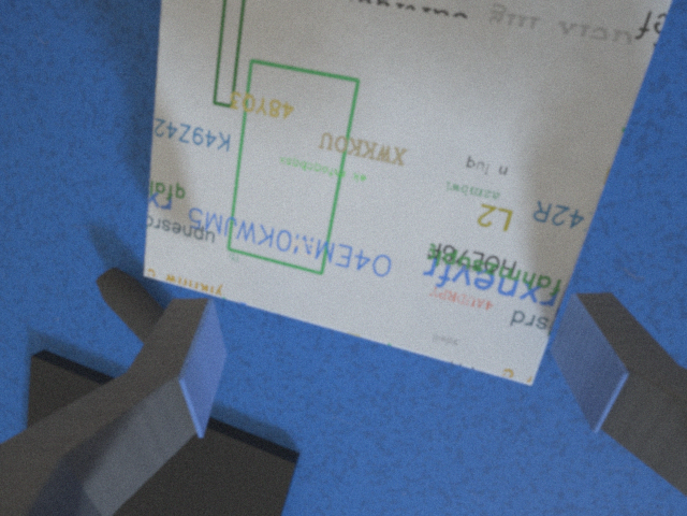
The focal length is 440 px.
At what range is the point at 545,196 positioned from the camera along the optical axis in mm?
99

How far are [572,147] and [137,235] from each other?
0.133 m

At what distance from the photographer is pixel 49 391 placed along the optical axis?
0.552 ft

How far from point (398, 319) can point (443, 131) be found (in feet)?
0.157

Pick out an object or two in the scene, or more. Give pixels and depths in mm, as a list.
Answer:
- box (392, 160): 105 mm
- tile (195, 471): 161 mm
- plug (130, 301): 143 mm

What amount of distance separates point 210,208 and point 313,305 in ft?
0.126

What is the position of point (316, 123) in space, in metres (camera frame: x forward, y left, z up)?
(0.107, 0.007, 0.033)

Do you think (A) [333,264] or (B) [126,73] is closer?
(A) [333,264]

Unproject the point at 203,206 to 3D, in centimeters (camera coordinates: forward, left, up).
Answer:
(11.9, 3.8, 1.4)

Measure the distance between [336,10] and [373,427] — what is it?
0.404ft

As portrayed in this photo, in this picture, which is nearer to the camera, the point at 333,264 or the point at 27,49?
the point at 333,264

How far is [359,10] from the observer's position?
9.8cm

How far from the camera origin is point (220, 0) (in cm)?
10.5

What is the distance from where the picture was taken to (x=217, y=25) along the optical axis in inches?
4.18

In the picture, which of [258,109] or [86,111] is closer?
[258,109]

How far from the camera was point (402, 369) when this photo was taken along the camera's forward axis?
0.139 m

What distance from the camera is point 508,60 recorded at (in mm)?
94

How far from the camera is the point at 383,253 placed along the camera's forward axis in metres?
0.111
